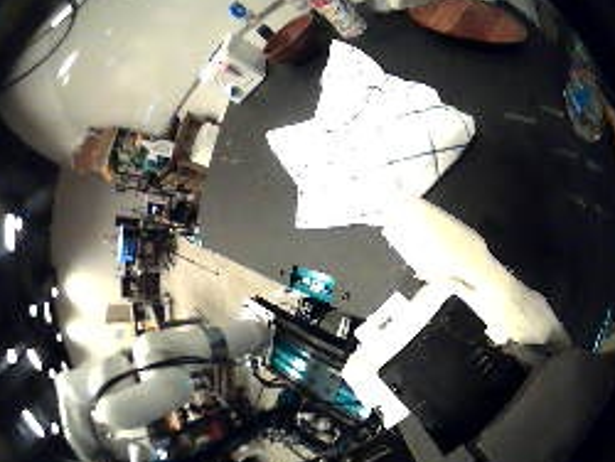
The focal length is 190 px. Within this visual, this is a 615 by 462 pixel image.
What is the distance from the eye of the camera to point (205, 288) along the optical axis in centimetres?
238.6

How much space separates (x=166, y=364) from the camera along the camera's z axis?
0.710 ft

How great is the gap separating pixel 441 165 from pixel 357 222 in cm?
13.4

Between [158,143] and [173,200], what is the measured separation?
106.26 inches

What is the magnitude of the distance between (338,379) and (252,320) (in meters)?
0.27

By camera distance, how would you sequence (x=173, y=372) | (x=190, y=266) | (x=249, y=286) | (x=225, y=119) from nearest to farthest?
1. (x=173, y=372)
2. (x=225, y=119)
3. (x=249, y=286)
4. (x=190, y=266)

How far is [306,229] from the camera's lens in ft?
1.10

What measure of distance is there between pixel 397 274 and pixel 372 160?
158 millimetres

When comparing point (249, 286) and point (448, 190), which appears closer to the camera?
point (448, 190)

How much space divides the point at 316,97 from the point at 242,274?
70.99 inches

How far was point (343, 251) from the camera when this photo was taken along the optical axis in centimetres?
28.4

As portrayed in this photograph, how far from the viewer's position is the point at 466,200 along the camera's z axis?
185 mm

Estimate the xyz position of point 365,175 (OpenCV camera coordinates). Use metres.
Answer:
(0.081, -0.078, 0.250)

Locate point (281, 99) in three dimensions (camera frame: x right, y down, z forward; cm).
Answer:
(-7.0, -36.5, 45.0)

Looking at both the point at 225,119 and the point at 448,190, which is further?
the point at 225,119

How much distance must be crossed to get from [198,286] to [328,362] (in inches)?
113.63

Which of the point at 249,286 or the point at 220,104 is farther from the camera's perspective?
the point at 249,286

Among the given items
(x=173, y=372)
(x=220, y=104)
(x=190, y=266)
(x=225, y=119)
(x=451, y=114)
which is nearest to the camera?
(x=451, y=114)

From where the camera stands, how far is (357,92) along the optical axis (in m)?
0.25

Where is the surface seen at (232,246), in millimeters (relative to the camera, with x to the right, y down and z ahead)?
(-205, 43, 486)

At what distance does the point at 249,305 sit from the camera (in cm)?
50.7

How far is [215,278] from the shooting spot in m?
2.23

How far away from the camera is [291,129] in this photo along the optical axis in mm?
367
